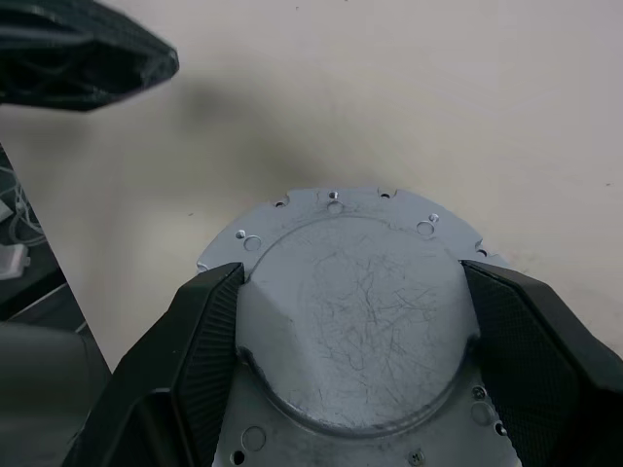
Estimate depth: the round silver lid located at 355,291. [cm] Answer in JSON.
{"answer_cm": 9.2}
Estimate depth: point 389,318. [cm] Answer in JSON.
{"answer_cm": 8.8}
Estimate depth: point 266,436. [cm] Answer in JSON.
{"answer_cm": 7.7}
